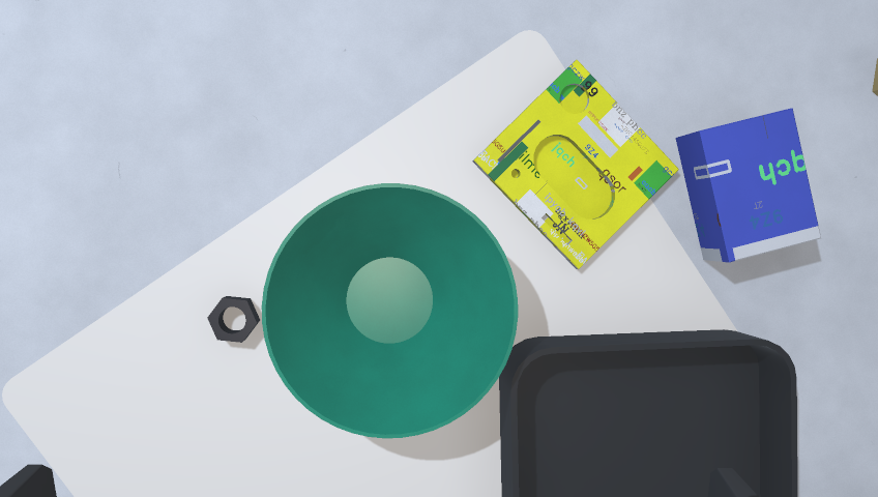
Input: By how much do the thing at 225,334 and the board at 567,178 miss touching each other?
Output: 16 cm
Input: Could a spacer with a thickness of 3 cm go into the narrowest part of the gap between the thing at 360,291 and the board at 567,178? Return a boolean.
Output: True
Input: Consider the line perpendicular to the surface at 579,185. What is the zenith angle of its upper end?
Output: 0 deg
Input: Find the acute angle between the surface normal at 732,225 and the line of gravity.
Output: 0 deg
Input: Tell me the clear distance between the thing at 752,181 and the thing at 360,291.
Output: 14 cm
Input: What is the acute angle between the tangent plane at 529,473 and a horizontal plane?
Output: 0 deg
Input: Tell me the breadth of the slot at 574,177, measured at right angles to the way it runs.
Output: 3 cm
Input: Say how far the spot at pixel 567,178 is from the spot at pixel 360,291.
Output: 15 cm
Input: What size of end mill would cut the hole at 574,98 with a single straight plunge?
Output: 2 cm
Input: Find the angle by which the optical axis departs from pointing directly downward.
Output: 5 deg
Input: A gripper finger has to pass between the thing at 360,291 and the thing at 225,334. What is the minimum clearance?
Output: 4 cm
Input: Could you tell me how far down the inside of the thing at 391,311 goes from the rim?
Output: 6 cm
